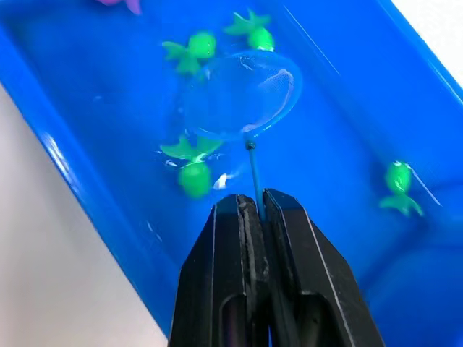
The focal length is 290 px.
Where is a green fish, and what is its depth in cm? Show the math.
Location: (399, 171)
Edge pixels: (401, 211), (410, 167)
Span in the image = √((410 - 401)² + (211 - 167)²) = 45 px
Physical span ≈ 3.2 cm
Distance = focal length × physical span / span in the image = 290 × 3.2 / 45 = 20.6 cm
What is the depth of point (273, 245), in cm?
7.0
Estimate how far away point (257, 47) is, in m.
0.19
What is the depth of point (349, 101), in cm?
20.3
